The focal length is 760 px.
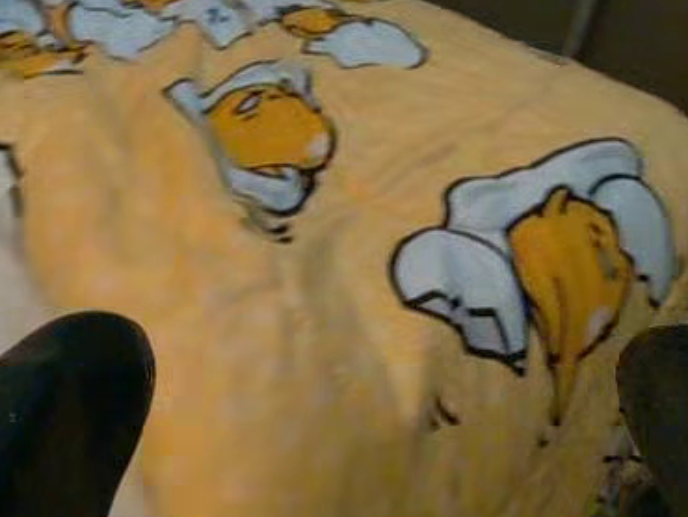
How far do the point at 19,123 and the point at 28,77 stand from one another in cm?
6.0

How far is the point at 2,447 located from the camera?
0.212 feet

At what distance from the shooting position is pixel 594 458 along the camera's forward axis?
1.975 ft

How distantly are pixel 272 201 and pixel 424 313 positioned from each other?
0.389 feet

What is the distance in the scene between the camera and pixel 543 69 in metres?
0.799

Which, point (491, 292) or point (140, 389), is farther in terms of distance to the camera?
point (491, 292)

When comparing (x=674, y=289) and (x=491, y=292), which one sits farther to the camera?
(x=674, y=289)

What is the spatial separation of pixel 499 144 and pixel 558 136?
0.219 ft

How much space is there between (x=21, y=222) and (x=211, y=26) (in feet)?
1.245

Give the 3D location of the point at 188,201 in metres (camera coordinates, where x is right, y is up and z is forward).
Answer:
(-0.087, 0.032, 0.427)

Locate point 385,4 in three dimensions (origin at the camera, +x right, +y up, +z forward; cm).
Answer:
(4.9, 29.6, 89.2)

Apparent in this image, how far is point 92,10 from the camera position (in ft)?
2.424

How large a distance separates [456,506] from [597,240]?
0.822 ft

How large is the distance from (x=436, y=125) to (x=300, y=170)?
148mm

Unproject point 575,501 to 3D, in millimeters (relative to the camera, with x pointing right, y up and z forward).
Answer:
(183, -192, 599)

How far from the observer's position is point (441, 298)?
460 millimetres

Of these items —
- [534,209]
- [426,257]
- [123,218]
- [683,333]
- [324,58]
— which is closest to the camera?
[683,333]

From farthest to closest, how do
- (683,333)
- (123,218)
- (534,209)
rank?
1. (534,209)
2. (123,218)
3. (683,333)

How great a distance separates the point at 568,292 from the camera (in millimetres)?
537

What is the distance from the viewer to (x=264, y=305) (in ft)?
1.244

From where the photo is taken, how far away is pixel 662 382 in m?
0.094

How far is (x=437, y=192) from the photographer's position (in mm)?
546
